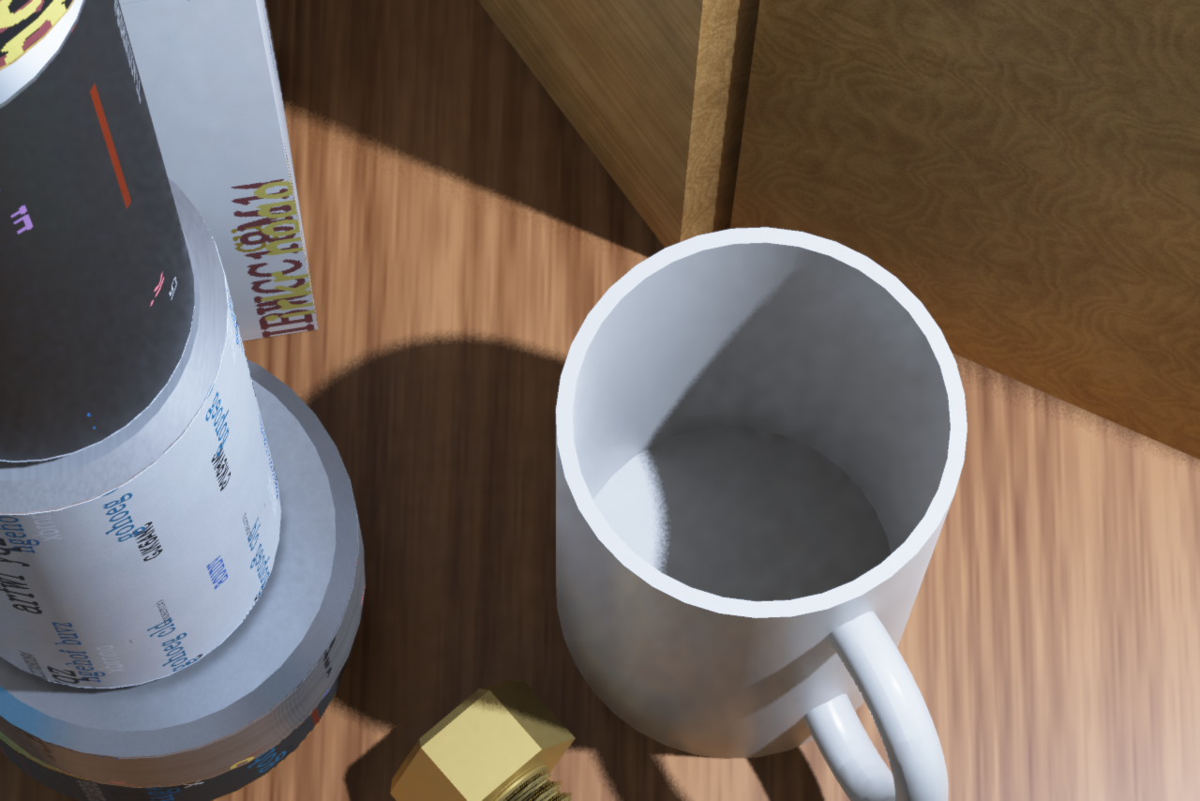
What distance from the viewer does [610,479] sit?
739mm

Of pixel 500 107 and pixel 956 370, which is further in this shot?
pixel 500 107

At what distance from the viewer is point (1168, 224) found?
0.647m

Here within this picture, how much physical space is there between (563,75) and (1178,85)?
18.7 cm

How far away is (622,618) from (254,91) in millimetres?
121

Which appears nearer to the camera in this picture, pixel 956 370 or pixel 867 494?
pixel 956 370

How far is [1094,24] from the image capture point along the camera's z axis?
0.589 metres

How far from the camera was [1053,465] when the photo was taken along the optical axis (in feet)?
2.447

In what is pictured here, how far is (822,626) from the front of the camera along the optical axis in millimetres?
629

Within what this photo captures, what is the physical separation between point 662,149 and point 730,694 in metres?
0.117

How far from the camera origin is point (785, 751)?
2.378ft

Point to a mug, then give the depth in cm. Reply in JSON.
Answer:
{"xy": [758, 489], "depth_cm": 73.9}

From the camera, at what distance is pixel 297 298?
733mm

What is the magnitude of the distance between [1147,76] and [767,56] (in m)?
0.088

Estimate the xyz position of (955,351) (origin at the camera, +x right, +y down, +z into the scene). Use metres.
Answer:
(0.077, -0.011, 0.752)

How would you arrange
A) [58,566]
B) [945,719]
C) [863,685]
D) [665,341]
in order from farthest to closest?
[945,719] > [665,341] > [863,685] > [58,566]

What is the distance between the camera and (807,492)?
0.739m

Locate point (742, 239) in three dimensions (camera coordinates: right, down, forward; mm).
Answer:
(26, -30, 641)
